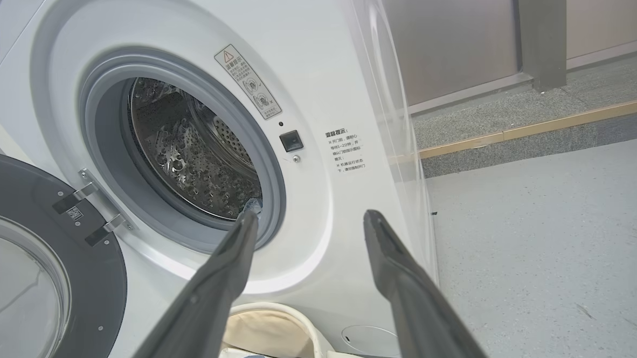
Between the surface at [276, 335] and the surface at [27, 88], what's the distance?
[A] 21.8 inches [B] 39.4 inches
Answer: [A] 21.8 inches
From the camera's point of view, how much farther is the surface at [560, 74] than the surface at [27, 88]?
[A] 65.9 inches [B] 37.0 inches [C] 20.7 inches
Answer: [C] 20.7 inches
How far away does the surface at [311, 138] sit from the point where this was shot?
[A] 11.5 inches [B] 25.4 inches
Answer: [A] 11.5 inches
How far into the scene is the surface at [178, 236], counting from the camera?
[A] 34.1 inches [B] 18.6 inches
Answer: [B] 18.6 inches
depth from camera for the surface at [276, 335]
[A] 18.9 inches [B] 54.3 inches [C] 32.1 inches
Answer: [A] 18.9 inches
